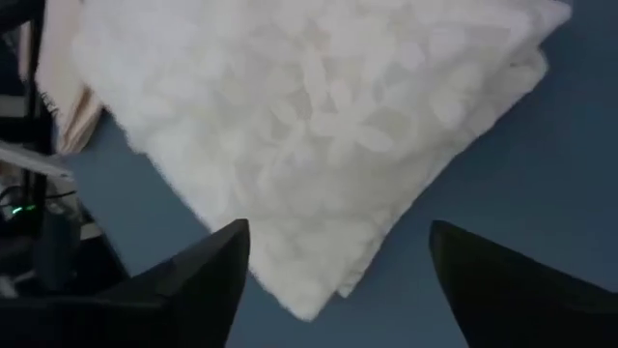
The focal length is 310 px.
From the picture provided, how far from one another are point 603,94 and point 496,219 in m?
0.069

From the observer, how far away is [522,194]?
14.9 cm

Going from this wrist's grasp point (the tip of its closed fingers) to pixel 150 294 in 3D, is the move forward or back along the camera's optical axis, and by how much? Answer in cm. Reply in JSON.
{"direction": "back", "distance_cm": 5.3}

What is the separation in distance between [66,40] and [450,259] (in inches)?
18.77

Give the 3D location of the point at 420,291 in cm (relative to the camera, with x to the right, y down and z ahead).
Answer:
(6.6, 6.9, 18.6)

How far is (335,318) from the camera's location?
0.227 metres

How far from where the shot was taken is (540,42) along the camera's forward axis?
0.445ft

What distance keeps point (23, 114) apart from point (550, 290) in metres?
0.699

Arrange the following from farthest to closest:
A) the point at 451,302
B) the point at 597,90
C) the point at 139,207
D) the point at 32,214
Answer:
1. the point at 32,214
2. the point at 139,207
3. the point at 597,90
4. the point at 451,302

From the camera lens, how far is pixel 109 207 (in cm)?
43.3

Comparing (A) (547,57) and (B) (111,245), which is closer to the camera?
(A) (547,57)

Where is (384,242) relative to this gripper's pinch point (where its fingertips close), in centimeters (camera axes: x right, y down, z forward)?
(3.6, 2.3, 8.8)

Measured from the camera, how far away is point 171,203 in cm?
33.8

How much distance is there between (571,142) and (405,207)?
3.24 inches

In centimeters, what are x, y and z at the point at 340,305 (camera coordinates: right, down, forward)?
(2.2, 9.3, 22.3)

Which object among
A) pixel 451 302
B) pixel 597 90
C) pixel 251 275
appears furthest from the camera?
pixel 251 275

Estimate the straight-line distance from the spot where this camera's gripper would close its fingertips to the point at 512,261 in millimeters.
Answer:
52

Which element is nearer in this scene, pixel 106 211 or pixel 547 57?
pixel 547 57

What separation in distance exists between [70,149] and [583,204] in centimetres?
54.7

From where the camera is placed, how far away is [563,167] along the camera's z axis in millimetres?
139

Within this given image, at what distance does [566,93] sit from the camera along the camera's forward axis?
13.5 centimetres

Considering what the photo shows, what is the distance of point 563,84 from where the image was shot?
13.5 cm

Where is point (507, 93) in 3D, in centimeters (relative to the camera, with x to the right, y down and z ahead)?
(9.2, -3.8, 14.6)

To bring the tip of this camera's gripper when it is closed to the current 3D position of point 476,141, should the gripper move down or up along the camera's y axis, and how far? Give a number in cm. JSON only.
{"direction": "up", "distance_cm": 3.6}

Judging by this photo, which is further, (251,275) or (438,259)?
(251,275)

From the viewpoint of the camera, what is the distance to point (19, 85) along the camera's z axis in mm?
517

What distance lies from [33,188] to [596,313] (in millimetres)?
809
